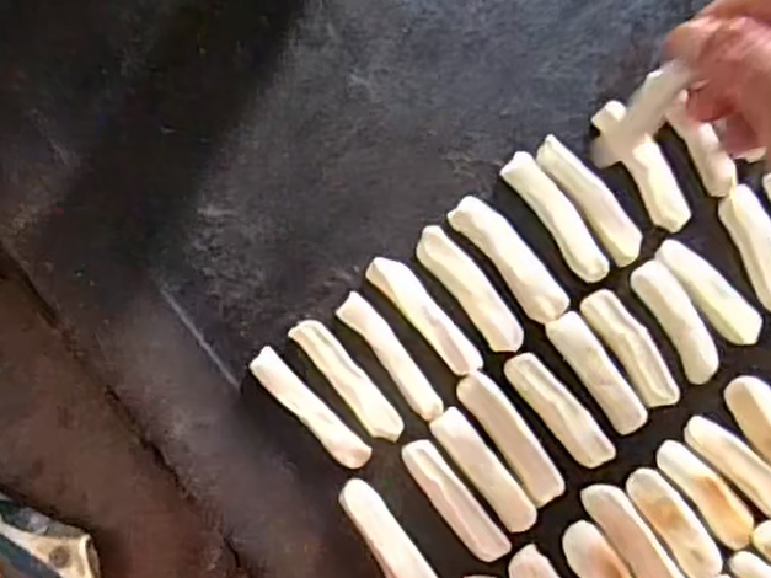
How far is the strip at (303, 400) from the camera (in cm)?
44.1
